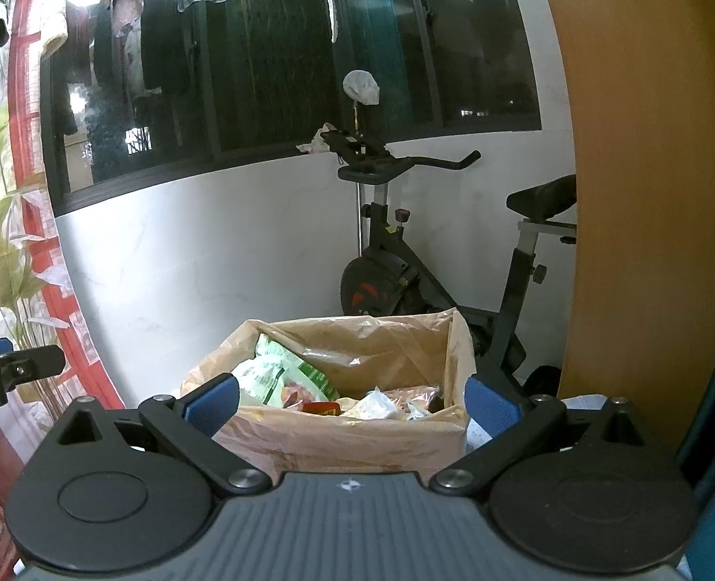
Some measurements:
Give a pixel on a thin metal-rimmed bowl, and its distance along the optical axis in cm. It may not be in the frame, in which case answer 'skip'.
skip
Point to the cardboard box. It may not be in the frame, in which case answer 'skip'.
353,439
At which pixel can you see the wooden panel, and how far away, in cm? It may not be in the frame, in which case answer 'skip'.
638,190, 39.2 centimeters
